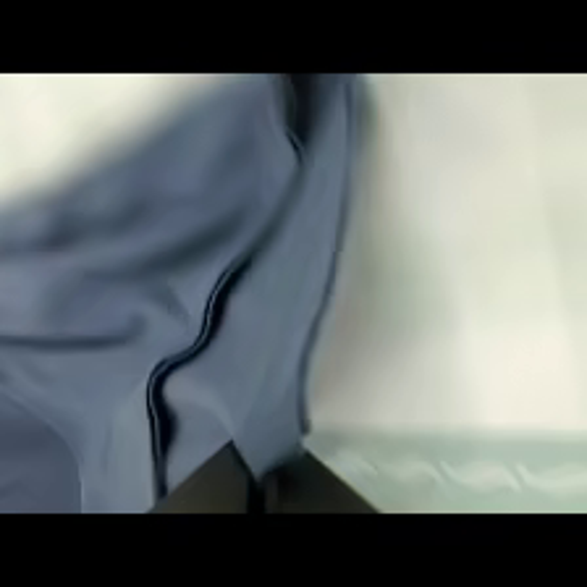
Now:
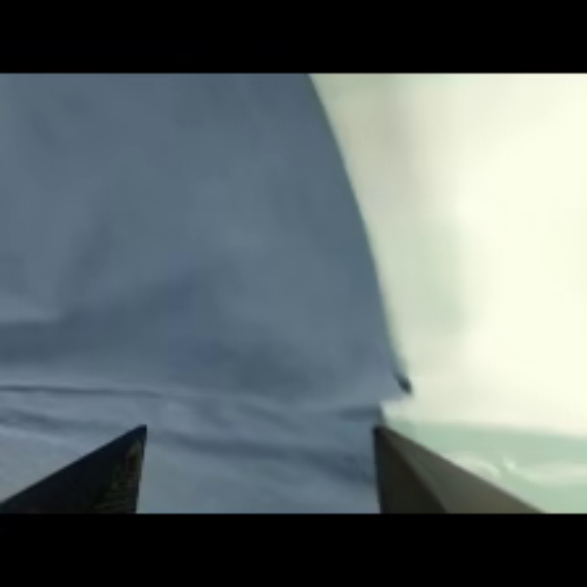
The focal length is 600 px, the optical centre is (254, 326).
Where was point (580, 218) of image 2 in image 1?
[534, 202]
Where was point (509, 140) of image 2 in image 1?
[470, 141]
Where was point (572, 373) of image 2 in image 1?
[554, 349]
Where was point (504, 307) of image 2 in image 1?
[488, 289]
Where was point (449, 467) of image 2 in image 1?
on the gripper
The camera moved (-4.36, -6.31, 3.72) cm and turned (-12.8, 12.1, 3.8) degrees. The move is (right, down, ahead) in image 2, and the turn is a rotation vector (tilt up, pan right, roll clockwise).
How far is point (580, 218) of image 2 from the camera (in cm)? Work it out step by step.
Same point in image 1: (534, 202)
Lens distortion: small
Without the rotation = (534, 202) rotated by (12.8, -12.1, -3.8) degrees = (393, 53)
Parallax in x = 393 − 580 = -187 px
Pixels from centre = 393 − 254 = 139 px
Depth = (focal length × move right − pixels from centre × move ahead) ÷ parallax = (600 × (-4.36) − 139 × 3.72) ÷ (-187) = (-2616 − 517.08) ÷ (-187) = -3133.08 ÷ (-187) = 16.8 cm
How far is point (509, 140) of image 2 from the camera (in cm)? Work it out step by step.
Same point in image 1: (470, 141)
Lens distortion: small
Without the rotation = (470, 141) rotated by (12.8, -12.1, -3.8) degrees = (331, -16)
Parallax in x = 331 − 509 = -178 px
Pixels from centre = 331 − 254 = 77 px
Depth = (focal length × move right − pixels from centre × move ahead) ÷ parallax = (600 × (-4.36) − 77 × 3.72) ÷ (-178) = (-2616 − 286.44) ÷ (-178) = -2902.44 ÷ (-178) = 16.3 cm
